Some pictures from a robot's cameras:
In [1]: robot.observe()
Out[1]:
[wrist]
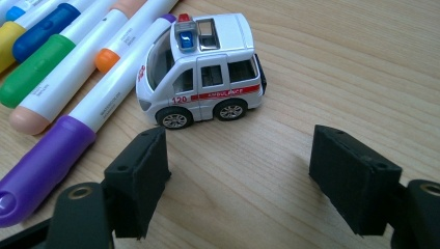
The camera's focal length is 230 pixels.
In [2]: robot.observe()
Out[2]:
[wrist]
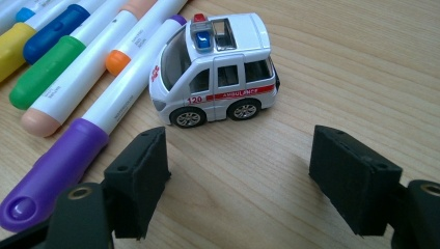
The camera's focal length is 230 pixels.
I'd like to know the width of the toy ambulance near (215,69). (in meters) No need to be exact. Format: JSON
{"value_m": 0.06}
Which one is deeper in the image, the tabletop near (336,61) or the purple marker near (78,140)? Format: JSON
{"value": "tabletop"}
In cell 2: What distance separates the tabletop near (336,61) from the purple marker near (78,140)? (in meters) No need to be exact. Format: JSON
{"value_m": 0.15}
